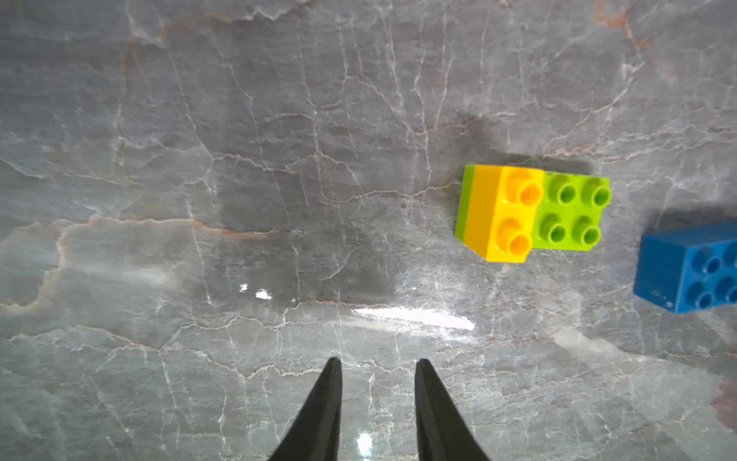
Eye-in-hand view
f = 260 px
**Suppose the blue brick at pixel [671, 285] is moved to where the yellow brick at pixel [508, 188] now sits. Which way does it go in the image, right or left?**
left

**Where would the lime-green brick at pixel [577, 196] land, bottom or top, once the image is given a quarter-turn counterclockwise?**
top

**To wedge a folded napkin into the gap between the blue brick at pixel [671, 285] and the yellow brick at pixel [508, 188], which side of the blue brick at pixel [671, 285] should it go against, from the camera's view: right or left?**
left

